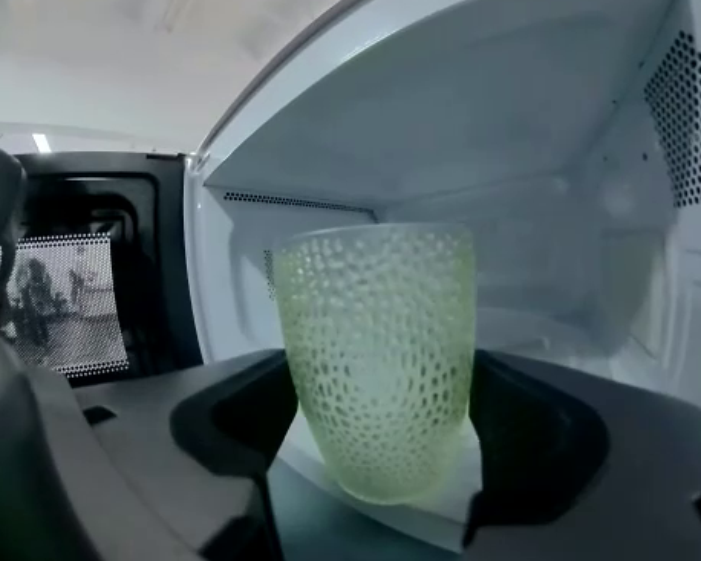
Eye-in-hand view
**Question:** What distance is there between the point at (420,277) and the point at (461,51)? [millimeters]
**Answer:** 84 mm

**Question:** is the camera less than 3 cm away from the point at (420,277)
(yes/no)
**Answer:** no

